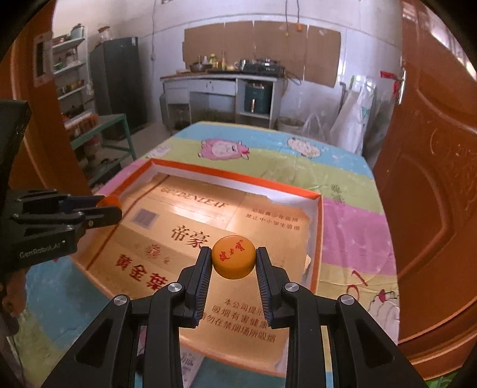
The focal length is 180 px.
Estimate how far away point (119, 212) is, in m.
0.15
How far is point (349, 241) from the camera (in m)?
0.22
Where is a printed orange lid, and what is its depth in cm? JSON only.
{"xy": [234, 252], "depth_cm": 11.5}
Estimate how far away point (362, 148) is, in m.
1.05
